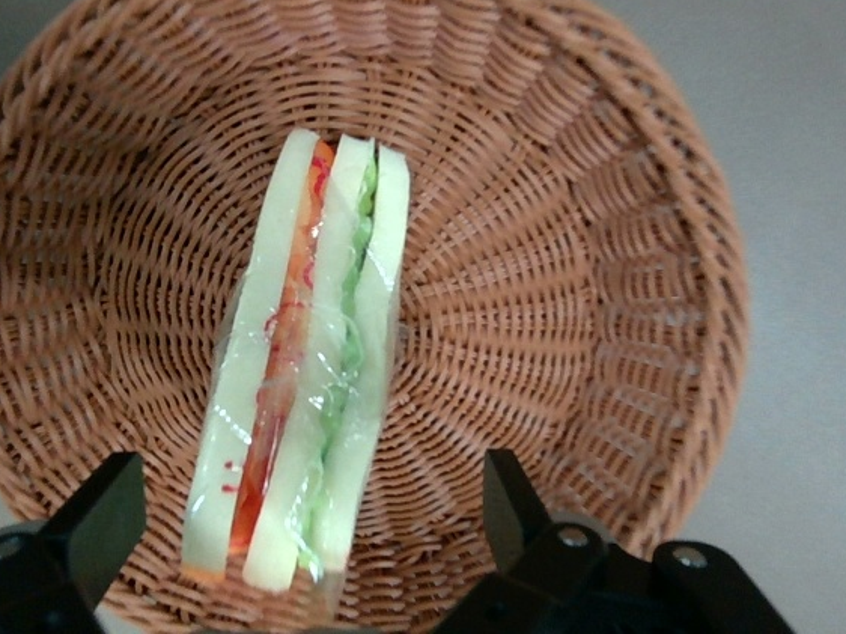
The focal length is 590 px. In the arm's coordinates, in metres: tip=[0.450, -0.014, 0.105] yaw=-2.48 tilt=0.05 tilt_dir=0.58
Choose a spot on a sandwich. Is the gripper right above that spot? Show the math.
Sandwich: at (312, 348)
Going straight down, the gripper lands at: (347, 467)
Gap right in the picture ≈ -0.010 m
Gap up in the picture ≈ 0.031 m
Picture right, in the arm's axes = (cos(yaw), sin(yaw)) = (cos(-2.48), sin(-2.48)) = (-0.789, -0.614)
Picture up, in the arm's axes = (-sin(yaw), cos(yaw)) = (0.614, -0.789)
Move = gap right × picture right + gap up × picture up = -0.010 × (-0.789, -0.614) + 0.031 × (0.614, -0.789) = (0.027, -0.018) m
Goal = tip + move = (0.450, -0.014) + (0.027, -0.018) = (0.477, -0.032) m
Distance to move = √(0.027² + (-0.018)²) = 0.032 m
Lined up (within 0.02 m)? 0.032 ≥ 0.02, so no
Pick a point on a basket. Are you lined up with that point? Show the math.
Basket: at (568, 226)
Going straight down, the gripper lands at: (347, 467)
Gap right in the picture ≈ 0.081 m
Gap up in the picture ≈ 0.060 m
Picture right, in the arm's axes = (cos(yaw), sin(yaw)) = (cos(-2.48), sin(-2.48)) = (-0.789, -0.614)
Picture up, in the arm's axes = (-sin(yaw), cos(yaw)) = (0.614, -0.789)
Move = gap right × picture right + gap up × picture up = 0.081 × (-0.789, -0.614) + 0.060 × (0.614, -0.789) = (-0.027, -0.097) m
Goal = tip + move = (0.450, -0.014) + (-0.027, -0.097) = (0.423, -0.111) m
Distance to move = √((-0.027)² + (-0.097)²) = 0.101 m
Lined up (within 0.02 m)? 0.101 ≥ 0.02, so no
